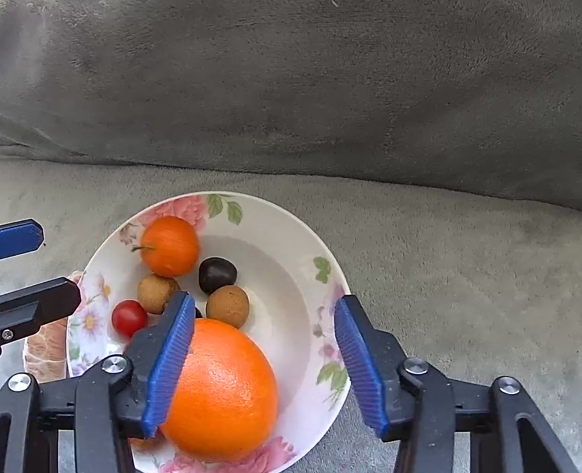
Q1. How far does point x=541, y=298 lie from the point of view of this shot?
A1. 18 cm

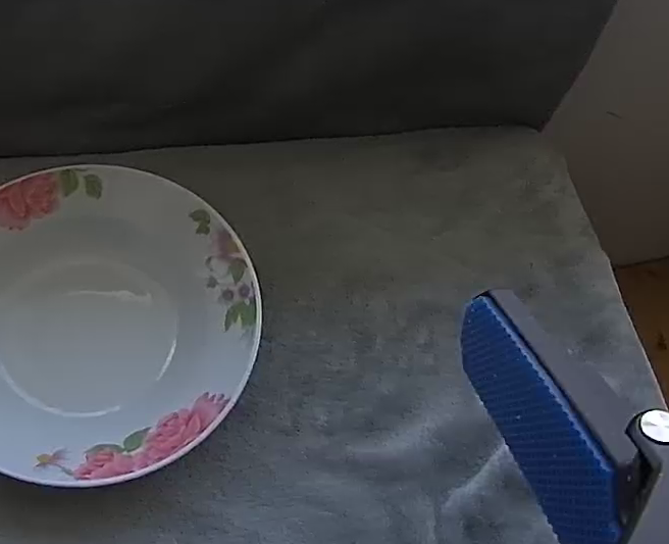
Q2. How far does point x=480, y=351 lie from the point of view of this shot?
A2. 12 cm

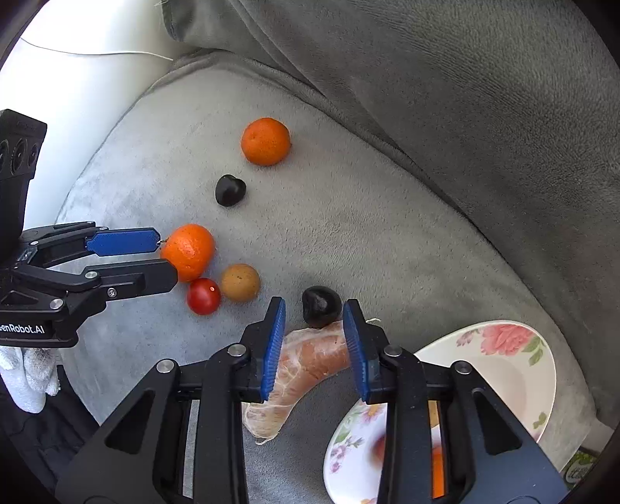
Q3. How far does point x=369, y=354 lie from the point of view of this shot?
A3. 8 cm

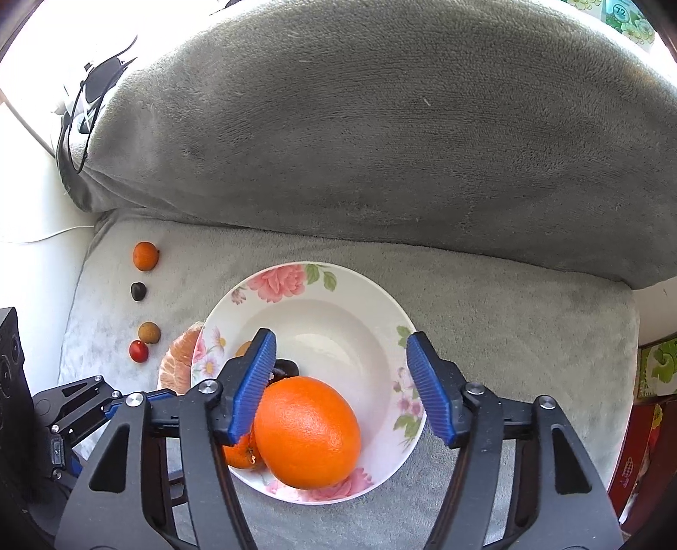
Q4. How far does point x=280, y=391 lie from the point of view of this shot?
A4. 15 cm

